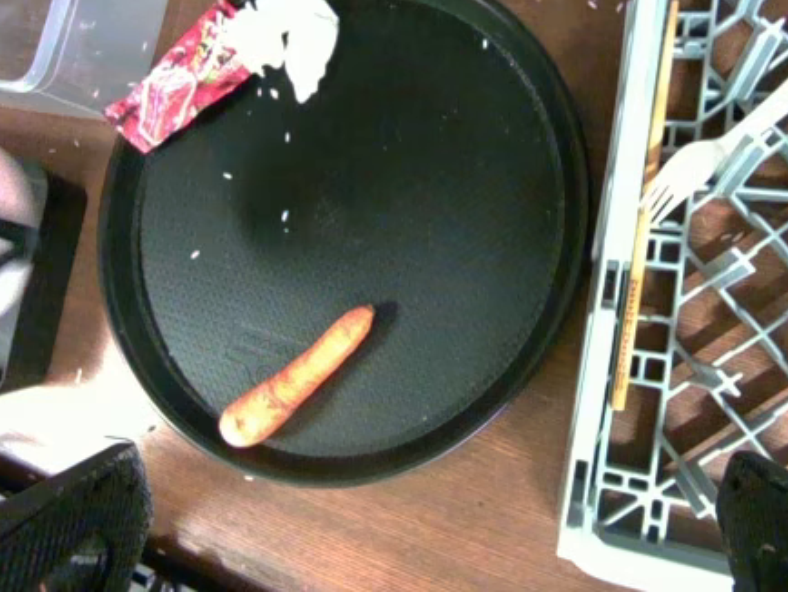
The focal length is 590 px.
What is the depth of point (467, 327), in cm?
37.6
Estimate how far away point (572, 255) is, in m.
0.359
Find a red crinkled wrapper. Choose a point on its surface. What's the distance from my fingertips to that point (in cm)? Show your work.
Where the fingertips would meet: at (423, 480), depth ≈ 9.5 cm
Red crinkled wrapper: at (198, 73), depth ≈ 43.1 cm
Forward = object depth - fingertip depth = 43.1 - 9.5 = 33.6 cm
Right of the fingertips ≈ -16.6 cm
Down from the fingertips ≈ -17.4 cm
Straight-line distance = √(forward² + right² + down²) = √(33.6² + (-16.6)² + (-17.4)²) = 41.3 cm
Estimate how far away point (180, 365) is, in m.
0.435
